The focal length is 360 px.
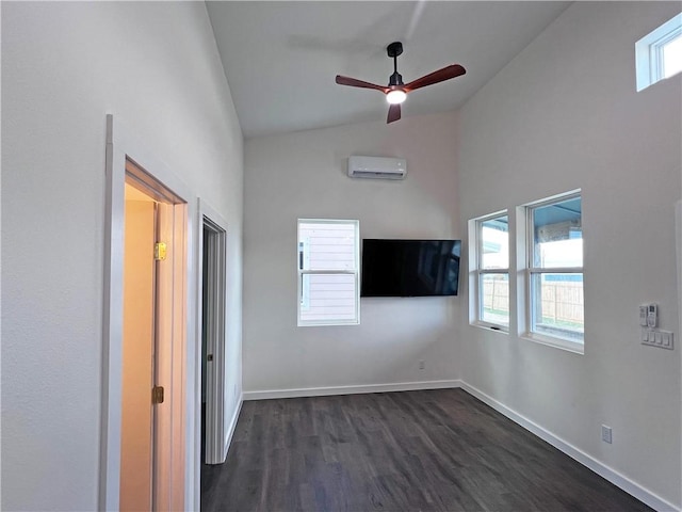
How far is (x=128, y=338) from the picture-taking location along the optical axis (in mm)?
1695

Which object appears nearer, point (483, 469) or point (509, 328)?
point (483, 469)

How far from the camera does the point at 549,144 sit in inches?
127

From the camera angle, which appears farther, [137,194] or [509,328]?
[509,328]

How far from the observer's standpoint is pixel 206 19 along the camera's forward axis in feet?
7.21

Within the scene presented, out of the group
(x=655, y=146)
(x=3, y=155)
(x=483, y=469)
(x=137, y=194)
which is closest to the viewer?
(x=3, y=155)

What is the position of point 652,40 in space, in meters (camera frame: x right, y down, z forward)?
(2.08, -1.44, 2.37)

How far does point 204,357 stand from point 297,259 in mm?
1544

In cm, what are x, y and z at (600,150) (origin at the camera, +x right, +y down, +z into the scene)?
(198, -80, 271)

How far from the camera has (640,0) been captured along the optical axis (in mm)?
2373

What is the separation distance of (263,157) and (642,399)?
166 inches

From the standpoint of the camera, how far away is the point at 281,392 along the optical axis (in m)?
4.34

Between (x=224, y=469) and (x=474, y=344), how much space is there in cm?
310

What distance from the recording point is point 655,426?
2.28 meters

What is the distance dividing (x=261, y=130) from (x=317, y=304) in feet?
7.28

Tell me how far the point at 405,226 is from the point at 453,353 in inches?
71.0

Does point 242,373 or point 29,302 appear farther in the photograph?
point 242,373

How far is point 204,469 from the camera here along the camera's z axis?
2.76 metres

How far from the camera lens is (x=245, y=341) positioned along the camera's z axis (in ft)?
14.1

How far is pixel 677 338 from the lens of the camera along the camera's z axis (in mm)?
2154

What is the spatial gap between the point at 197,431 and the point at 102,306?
1377 mm

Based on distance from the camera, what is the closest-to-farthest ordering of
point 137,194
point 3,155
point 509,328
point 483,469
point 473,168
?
point 3,155 → point 137,194 → point 483,469 → point 509,328 → point 473,168

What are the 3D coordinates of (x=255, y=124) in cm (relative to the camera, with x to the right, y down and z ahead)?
(-95, -146, 395)
